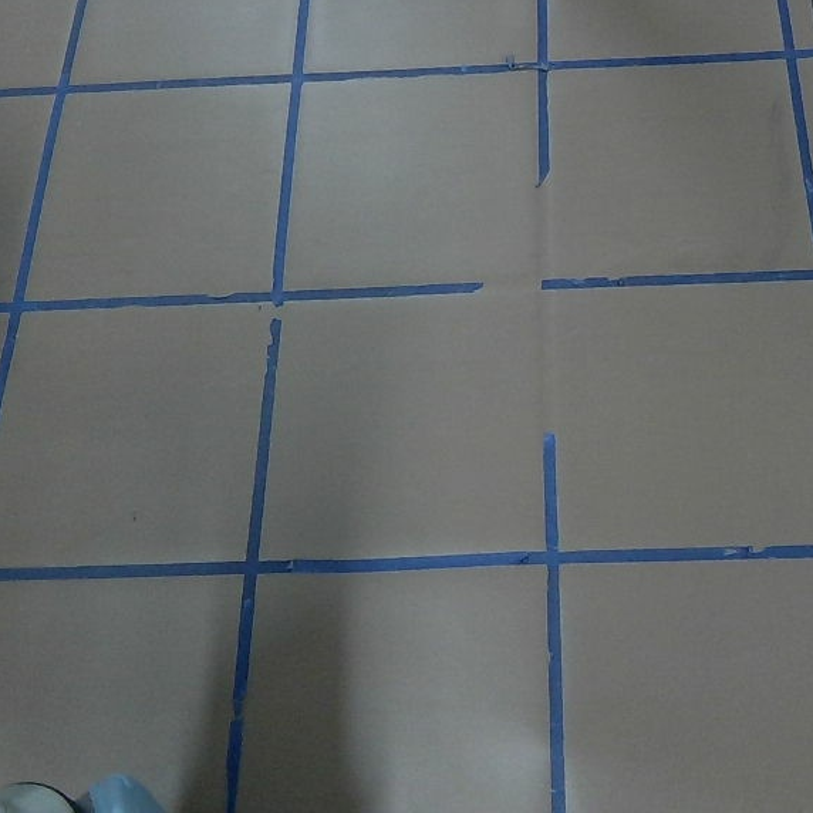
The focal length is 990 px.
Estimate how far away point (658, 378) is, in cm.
84.0
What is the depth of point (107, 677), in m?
0.767
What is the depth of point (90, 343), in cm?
88.3
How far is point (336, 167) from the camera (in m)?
0.948
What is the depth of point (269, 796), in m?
0.722
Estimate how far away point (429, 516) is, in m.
0.803
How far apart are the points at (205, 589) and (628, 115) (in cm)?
56.2
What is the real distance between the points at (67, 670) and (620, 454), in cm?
46.4
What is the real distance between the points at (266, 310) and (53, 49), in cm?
39.8
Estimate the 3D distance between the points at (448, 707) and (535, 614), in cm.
9.3
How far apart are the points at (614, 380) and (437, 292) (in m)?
0.177
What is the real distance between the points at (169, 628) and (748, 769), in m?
0.450
